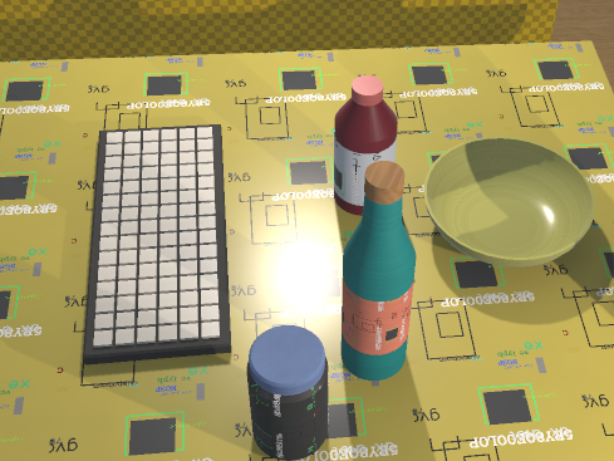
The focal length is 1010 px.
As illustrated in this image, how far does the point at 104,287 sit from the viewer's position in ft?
3.15

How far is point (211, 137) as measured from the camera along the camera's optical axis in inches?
43.30

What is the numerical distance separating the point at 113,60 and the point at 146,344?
0.43 metres

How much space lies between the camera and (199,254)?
3.249ft

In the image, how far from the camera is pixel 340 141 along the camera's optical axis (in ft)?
3.22

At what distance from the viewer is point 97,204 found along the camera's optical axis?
3.403 ft

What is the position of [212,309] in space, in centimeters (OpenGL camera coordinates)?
(-8.7, -7.3, -94.0)

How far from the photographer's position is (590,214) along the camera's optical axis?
97.9 centimetres

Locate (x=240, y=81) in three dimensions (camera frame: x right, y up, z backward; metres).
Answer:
(-0.077, 0.174, -1.189)

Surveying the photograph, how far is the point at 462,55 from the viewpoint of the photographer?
122.0cm

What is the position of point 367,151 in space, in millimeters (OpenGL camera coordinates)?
(58, 77, -974)

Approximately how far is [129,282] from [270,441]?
22.9cm

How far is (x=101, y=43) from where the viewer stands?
1419 millimetres

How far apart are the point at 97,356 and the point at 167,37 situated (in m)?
0.63

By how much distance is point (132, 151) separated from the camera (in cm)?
108.5
